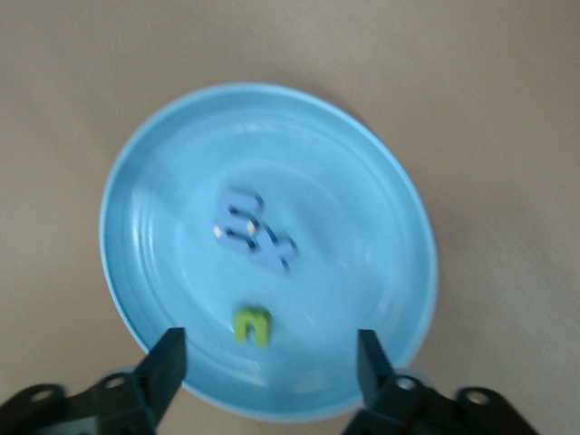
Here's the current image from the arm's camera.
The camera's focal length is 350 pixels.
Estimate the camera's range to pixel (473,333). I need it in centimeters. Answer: 20.5 cm.
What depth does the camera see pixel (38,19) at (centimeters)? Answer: 21.9 cm.
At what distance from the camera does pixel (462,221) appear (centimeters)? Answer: 19.1 cm.
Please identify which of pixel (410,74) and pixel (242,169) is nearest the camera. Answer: Pixel (410,74).
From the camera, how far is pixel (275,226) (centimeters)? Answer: 21.2 cm.
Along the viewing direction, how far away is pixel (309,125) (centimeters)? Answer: 18.6 cm.
